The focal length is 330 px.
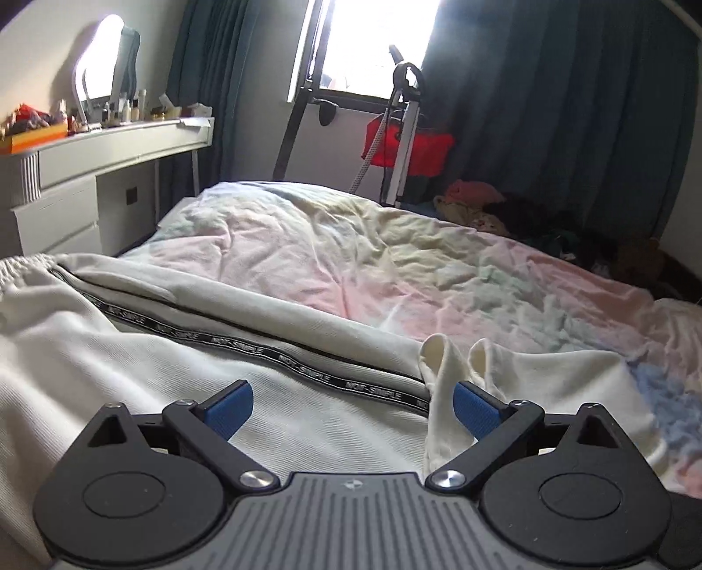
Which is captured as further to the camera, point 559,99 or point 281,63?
point 281,63

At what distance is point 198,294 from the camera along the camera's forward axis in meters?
0.269

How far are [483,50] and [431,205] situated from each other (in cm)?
94.8

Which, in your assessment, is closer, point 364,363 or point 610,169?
point 364,363

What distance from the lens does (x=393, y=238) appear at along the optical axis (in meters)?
0.569

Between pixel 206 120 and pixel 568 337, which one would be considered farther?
pixel 206 120

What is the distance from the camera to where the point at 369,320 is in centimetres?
37.5

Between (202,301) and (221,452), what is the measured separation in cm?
22.4

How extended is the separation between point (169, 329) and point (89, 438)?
0.679ft

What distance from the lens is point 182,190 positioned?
1717 mm

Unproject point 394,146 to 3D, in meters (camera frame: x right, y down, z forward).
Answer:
(0.158, -0.630, 1.187)

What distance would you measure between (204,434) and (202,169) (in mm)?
2003

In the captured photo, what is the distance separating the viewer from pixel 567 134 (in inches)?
52.49

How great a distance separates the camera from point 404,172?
46.96 inches

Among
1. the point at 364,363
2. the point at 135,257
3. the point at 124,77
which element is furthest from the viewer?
the point at 124,77

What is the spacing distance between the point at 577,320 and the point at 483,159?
4.381 feet

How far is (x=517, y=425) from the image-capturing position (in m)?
0.080

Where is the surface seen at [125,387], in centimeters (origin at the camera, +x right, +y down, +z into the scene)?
(-14.2, 5.1, 16.1)

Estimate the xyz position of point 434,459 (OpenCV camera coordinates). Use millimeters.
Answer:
(57, 111, 209)

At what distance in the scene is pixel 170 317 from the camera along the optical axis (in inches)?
9.95

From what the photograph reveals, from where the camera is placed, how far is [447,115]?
4.719 ft

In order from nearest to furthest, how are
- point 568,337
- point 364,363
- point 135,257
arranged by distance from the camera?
point 364,363
point 135,257
point 568,337

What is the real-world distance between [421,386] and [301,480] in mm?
218
